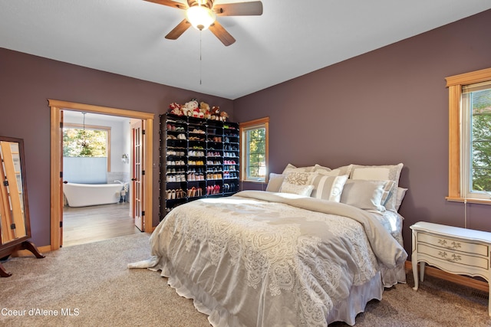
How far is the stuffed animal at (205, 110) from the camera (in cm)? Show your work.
Opposite edges: (203, 102), (203, 118)
True size ≈ 32.2 cm
Size in the image = 118 − 102 = 16 px
Focal length ≈ 230 px
Depth = focal length × true size / size in the image = 230 × 32.2 / 16 = 462.9 cm
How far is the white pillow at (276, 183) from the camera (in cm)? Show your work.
Opposite edges: (277, 173), (272, 192)
True size ≈ 27.7 cm
Size in the image = √((277 − 272)² + (192 − 173)²) = 20 px
Depth = focal length × true size / size in the image = 230 × 27.7 / 20 = 318.6 cm
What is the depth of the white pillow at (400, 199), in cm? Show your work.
Opposite edges: (407, 188), (397, 210)
True size ≈ 27.3 cm
Size in the image = √((407 − 397)² + (210 − 188)²) = 24 px
Depth = focal length × true size / size in the image = 230 × 27.3 / 24 = 261.6 cm
